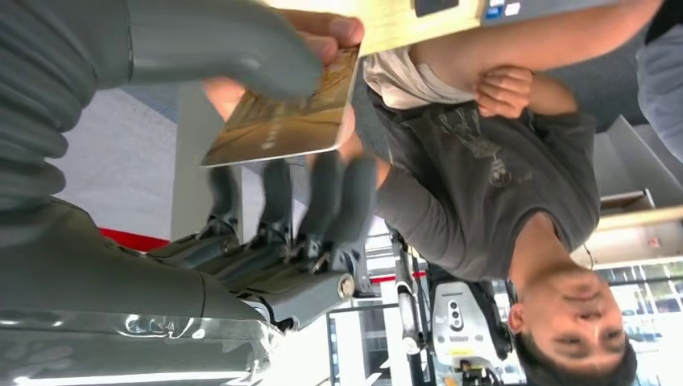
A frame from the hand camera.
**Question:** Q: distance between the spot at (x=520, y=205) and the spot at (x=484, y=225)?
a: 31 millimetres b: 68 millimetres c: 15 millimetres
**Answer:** b

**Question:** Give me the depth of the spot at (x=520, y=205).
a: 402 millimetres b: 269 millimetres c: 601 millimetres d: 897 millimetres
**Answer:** c

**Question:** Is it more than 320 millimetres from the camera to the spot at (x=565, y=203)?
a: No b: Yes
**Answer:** b

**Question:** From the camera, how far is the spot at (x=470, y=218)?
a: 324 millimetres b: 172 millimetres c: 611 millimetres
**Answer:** c

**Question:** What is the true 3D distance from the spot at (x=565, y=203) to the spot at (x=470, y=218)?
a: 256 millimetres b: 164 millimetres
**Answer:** b

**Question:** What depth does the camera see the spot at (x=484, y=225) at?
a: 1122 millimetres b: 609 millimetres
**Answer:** b

